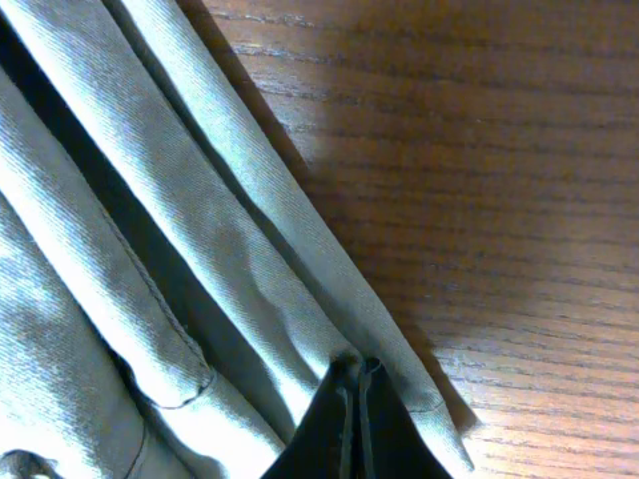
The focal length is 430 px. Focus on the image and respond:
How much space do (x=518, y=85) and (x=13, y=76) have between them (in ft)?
0.285

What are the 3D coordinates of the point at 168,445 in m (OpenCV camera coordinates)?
(-0.033, 0.046, 0.099)

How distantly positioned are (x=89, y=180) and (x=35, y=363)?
0.034 m

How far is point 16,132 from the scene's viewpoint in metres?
0.072

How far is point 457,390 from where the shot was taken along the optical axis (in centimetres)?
9.4

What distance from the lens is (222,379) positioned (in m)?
0.093

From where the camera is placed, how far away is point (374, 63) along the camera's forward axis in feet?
0.232

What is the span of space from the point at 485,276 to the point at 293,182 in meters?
0.041

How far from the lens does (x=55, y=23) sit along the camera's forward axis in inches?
2.79

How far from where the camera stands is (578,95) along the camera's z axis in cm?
6.7

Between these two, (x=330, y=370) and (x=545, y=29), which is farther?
(x=330, y=370)

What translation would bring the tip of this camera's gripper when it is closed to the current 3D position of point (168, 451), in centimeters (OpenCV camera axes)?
(-4.1, 1.3, 0.5)

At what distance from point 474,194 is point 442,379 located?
1.67 inches

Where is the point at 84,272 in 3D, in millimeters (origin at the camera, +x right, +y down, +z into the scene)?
(-40, 6, 77)

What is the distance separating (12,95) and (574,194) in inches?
3.78

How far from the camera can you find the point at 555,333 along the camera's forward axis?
8.5 centimetres

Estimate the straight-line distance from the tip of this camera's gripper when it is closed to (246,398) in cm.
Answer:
2.3

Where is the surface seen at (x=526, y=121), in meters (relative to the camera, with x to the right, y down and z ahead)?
(0.035, -0.020, 0.070)

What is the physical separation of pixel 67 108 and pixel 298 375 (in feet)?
0.215

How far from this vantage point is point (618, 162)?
0.070 m

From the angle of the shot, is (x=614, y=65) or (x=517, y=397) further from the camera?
(x=517, y=397)

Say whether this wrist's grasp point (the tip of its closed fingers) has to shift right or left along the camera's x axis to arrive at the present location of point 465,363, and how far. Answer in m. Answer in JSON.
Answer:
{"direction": "right", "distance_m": 0.024}

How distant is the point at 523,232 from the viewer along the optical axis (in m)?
0.078
